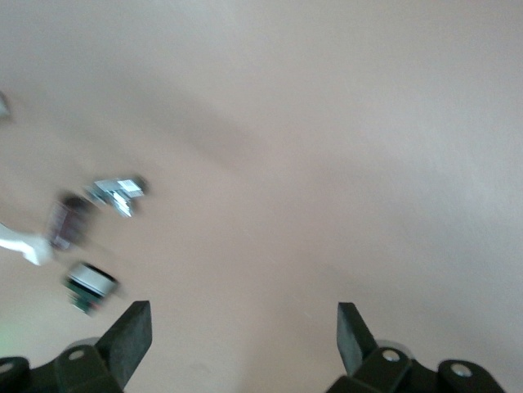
How far would my fingertips travel in a straight line to get to the white bracket at 20,242 (cm)? Leave out the unit.
34.3
